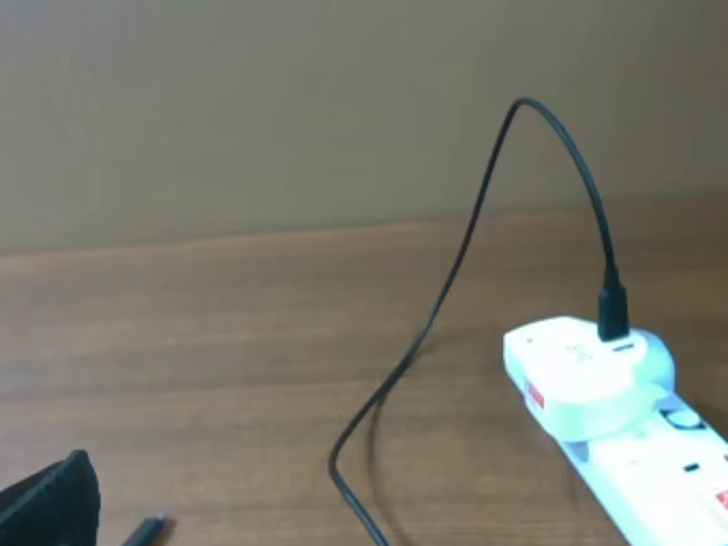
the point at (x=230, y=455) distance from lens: 39.0 centimetres
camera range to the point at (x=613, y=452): 30.9 centimetres
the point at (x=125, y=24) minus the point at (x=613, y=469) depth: 27.2 centimetres
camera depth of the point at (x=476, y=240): 57.7 centimetres
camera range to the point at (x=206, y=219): 65.5 centimetres
